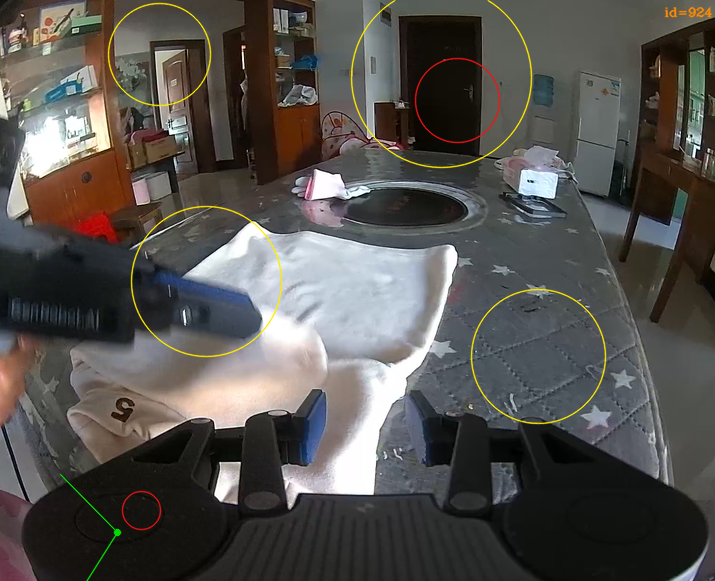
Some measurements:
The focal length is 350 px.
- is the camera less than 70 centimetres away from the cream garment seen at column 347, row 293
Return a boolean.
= True
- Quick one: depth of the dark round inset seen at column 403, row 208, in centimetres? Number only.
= 57.2
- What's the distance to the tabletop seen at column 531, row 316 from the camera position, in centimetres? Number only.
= 29.4
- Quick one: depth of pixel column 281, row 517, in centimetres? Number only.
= 4.9
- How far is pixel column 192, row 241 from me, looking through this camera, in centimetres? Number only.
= 49.1
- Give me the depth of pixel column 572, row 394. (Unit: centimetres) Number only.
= 21.2
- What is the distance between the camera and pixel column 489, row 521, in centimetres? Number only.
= 4.8
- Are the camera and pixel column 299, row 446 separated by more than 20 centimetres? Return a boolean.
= False
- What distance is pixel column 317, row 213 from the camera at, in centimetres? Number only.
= 55.8
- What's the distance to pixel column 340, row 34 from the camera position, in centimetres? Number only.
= 317.7
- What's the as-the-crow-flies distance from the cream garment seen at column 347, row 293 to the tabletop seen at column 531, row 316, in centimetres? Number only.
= 17.4
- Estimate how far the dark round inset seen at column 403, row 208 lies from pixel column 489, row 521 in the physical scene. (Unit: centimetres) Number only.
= 55.6
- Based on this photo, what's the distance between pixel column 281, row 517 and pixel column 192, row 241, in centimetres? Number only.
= 51.6
